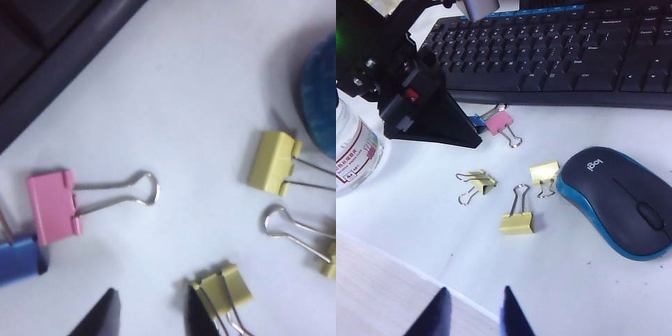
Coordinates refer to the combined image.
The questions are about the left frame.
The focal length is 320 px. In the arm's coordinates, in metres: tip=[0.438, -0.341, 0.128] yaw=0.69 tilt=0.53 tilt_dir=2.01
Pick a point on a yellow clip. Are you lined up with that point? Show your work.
Yellow clip: pixel (225, 287)
Going straight down, the gripper lands at: (148, 261)
Offset right in the image ~ 0.032 m
Offset up in the image ~ -0.010 m
Image right, in the arm's axes = (cos(yaw), sin(yaw)) = (cos(0.69), sin(0.69)) = (0.771, 0.637)
Image up, in the arm's axes = (-sin(yaw), cos(yaw)) = (-0.637, 0.771)
Move = offset right * image right + offset up * image up = 0.032 * (0.771, 0.637) + (-0.010) * (-0.637, 0.771) = (0.031, 0.013) m
Target = tip + move = (0.438, -0.341) + (0.031, 0.013) = (0.469, -0.328) m
Length of the move = sqrt(0.031**2 + 0.013**2) = 0.034 m
Lined up (within 0.02 m)? 0.034 >= 0.02, so no
